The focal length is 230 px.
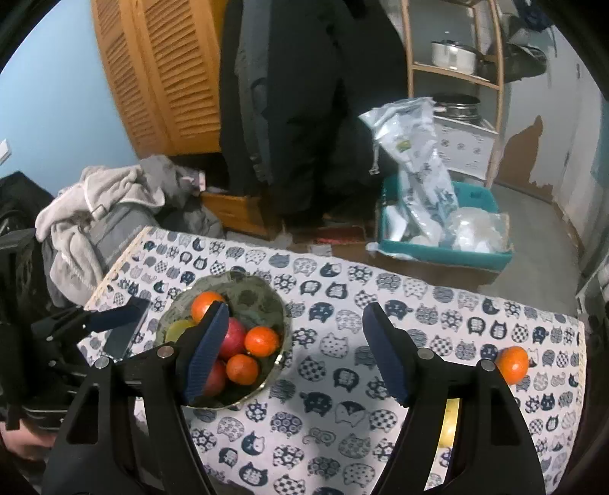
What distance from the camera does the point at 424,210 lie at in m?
0.499

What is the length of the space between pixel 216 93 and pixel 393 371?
0.785 meters

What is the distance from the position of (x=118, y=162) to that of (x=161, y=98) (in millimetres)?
497

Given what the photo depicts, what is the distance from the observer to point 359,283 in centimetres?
37.9

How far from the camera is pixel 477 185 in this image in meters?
0.536

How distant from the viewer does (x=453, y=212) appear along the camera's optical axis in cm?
45.9

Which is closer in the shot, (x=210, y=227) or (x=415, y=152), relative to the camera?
(x=415, y=152)

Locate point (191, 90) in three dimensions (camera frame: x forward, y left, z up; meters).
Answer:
(0.606, 0.345, 0.525)

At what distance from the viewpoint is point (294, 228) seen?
0.937 m

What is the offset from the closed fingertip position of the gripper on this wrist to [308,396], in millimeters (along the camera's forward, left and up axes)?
(136, -18, -163)

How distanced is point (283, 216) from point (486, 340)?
85.8cm

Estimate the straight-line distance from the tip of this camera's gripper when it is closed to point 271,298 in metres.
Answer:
0.276

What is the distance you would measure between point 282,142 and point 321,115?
10.9 centimetres

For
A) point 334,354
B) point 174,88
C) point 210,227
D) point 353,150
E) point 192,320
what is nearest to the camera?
point 334,354

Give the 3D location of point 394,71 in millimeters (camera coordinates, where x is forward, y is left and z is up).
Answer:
(457, -267, 469)

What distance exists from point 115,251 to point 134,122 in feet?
2.347

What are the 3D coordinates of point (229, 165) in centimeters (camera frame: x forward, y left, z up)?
(67.8, 20.1, 25.2)

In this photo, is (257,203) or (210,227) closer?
(257,203)

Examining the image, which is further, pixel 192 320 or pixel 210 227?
pixel 210 227

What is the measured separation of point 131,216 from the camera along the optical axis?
1.863ft

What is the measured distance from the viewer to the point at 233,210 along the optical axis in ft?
3.184

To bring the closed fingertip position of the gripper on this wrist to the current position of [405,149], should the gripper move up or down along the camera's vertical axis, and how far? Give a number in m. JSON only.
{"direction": "up", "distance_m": 0.241}

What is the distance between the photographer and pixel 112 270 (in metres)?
0.505

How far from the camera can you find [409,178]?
0.469 m

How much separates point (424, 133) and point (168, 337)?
0.696 metres

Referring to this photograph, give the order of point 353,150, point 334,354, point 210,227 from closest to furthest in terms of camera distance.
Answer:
1. point 334,354
2. point 353,150
3. point 210,227

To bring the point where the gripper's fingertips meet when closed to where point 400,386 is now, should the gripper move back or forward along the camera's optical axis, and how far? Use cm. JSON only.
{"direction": "back", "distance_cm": 6.4}
